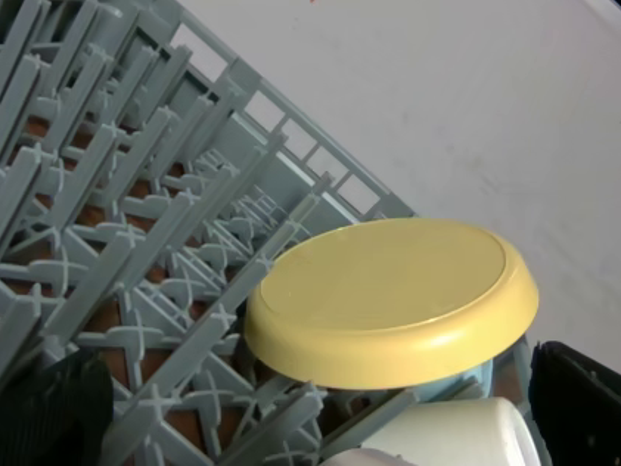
Prompt: On which side, left or right, of the fingers is the yellow plate at (396,301)?
Response: Right.

Prompt: At what distance from the camera does the yellow plate at (396,301) appear?
Response: 10.3 inches.

